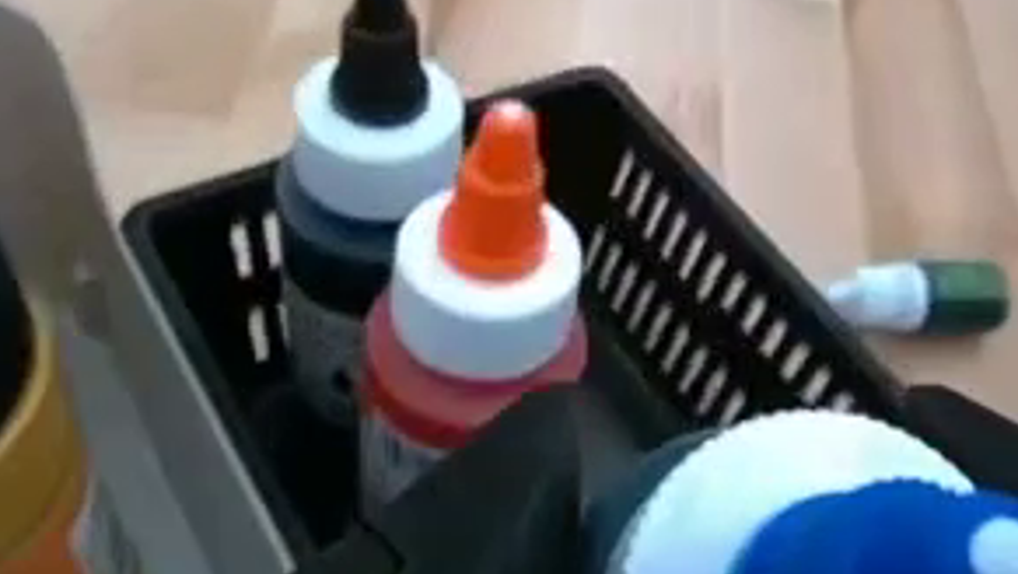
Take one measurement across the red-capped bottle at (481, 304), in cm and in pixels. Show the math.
Real size ~ 3.0 cm
Endpoints: (379, 304), (575, 304)
Size in the image = 575 - 379 = 196 px
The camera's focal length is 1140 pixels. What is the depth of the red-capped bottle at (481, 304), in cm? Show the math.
Depth = focal length * real size / size in the image = 1140 * 3.0 / 196 = 17.4 cm
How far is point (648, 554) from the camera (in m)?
0.076
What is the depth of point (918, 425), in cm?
9.8
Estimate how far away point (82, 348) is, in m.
0.250
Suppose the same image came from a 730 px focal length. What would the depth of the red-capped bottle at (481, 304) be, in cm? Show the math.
Depth = focal length * real size / size in the image = 730 * 3.0 / 196 = 11.2 cm
